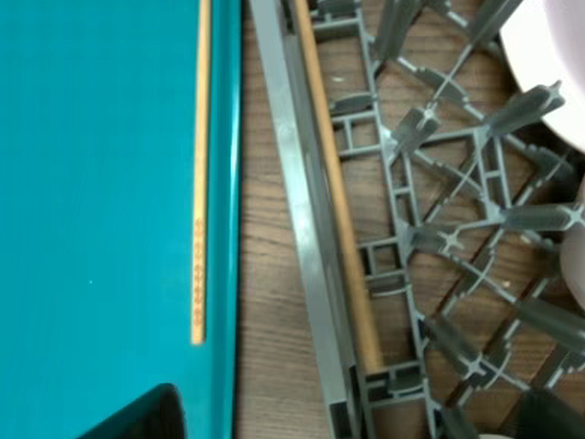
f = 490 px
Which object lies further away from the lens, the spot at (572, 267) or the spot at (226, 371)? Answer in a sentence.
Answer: Between the spot at (572, 267) and the spot at (226, 371), the more distant from the lens is the spot at (226, 371).
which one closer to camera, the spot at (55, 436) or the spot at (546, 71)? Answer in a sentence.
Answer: Between the spot at (55, 436) and the spot at (546, 71), the one that comes first in depth is the spot at (546, 71).
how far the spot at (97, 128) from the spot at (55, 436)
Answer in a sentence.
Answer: The 3D distance between the spot at (97, 128) and the spot at (55, 436) comes to 18.4 cm.
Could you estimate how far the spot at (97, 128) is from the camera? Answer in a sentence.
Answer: The distance from the camera to the spot at (97, 128) comes out to 30.2 cm.
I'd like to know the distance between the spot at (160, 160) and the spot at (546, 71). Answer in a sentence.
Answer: Taking depth into account, the spot at (160, 160) and the spot at (546, 71) are 21.9 cm apart.
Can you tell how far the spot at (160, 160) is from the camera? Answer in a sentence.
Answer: The camera is separated from the spot at (160, 160) by 29.8 cm.
